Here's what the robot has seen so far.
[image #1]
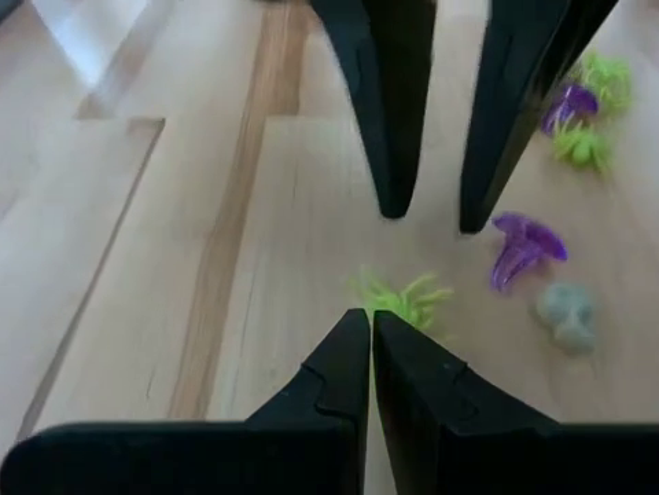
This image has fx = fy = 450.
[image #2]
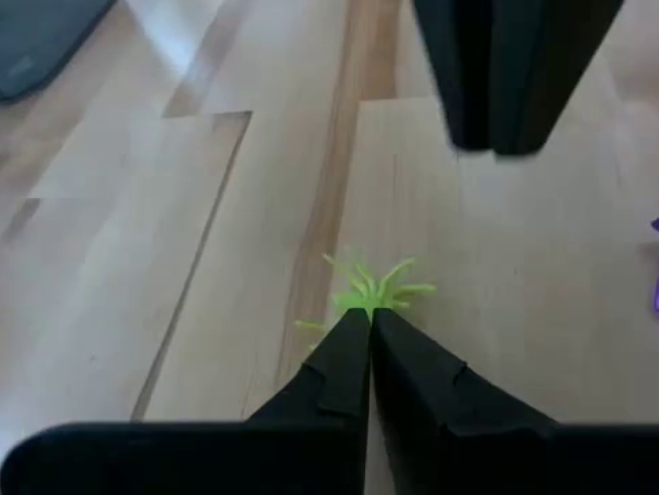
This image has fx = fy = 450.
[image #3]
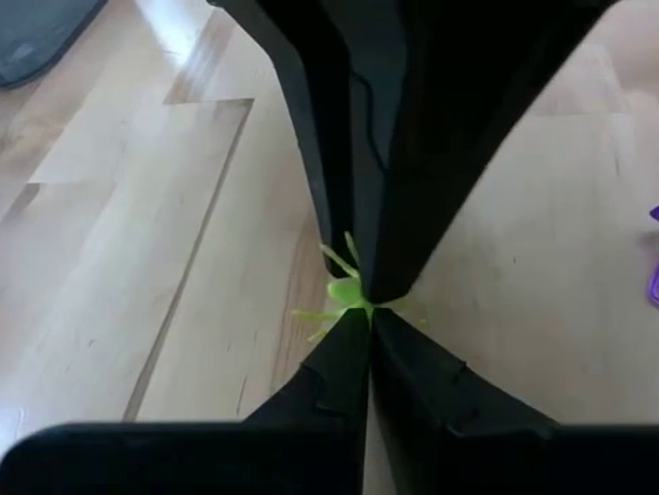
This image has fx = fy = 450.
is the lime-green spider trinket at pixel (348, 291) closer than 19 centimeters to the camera yes
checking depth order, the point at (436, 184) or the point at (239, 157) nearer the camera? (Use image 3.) the point at (436, 184)
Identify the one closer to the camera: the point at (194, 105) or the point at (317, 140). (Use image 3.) the point at (317, 140)
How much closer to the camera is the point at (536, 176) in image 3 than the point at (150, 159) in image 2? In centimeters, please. 5 centimeters
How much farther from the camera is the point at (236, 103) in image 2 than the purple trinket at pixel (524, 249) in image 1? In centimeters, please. 5 centimeters
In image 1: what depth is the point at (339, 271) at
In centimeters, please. approx. 14 centimeters
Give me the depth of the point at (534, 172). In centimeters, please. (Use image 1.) approx. 16 centimeters
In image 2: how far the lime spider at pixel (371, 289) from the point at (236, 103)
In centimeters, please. approx. 11 centimeters
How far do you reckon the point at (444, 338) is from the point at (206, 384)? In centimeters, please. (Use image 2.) approx. 6 centimeters
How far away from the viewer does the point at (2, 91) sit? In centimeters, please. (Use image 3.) approx. 23 centimeters
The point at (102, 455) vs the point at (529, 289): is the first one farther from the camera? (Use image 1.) no
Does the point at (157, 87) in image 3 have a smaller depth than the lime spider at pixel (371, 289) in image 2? no
